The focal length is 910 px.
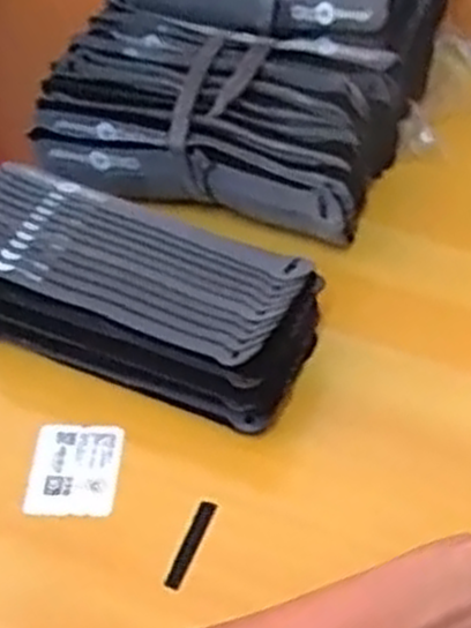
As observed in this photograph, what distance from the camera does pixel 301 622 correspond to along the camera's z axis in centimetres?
32.6

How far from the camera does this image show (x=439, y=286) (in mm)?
618

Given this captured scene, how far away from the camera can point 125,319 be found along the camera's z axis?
516 mm

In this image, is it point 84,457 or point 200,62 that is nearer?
point 84,457

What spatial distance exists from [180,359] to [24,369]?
12.5cm

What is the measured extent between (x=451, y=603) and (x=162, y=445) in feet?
0.868

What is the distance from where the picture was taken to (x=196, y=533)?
1.642ft

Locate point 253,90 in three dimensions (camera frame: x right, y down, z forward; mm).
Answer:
(13, -136, 605)

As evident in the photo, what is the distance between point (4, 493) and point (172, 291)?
0.158 metres

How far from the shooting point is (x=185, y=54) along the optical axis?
0.627 m

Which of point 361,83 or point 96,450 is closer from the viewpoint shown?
point 96,450

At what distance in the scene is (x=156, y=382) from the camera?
536mm

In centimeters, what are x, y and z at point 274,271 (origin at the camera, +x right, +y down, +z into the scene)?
(2.2, -2.2, 52.3)

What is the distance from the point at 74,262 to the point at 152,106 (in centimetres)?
12.5

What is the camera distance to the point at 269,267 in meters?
0.525

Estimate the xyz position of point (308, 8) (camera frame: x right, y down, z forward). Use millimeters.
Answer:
(51, -200, 652)

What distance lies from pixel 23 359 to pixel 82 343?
0.203ft

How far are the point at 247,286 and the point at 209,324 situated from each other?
32 mm

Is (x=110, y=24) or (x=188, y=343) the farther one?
(x=110, y=24)

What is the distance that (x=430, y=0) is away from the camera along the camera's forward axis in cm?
66.2

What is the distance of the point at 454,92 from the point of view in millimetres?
700
